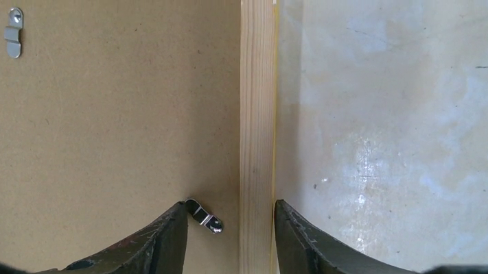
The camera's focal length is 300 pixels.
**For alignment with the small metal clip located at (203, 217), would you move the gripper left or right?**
left

